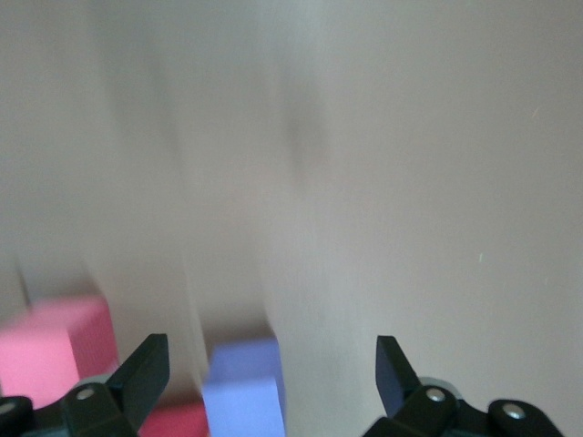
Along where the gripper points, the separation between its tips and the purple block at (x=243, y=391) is 8.5 cm.
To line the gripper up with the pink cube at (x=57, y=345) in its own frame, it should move 16.3 cm to the left and 3.6 cm down.
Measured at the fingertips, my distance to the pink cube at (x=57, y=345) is 19.0 cm.
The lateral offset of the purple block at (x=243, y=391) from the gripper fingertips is 2.7 cm to the left.
